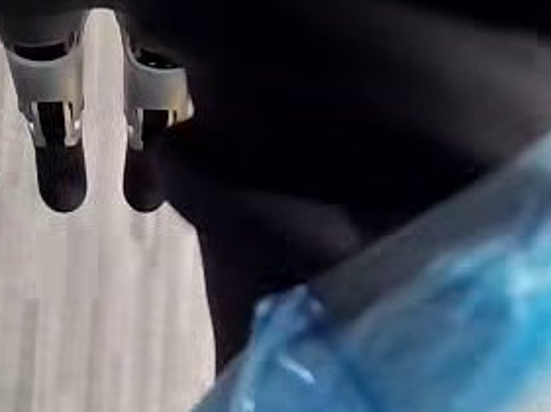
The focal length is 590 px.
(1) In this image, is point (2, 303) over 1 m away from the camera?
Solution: No.
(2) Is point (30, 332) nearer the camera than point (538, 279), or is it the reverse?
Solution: Point (538, 279).
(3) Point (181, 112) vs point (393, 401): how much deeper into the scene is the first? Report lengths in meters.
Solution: 0.098 m.
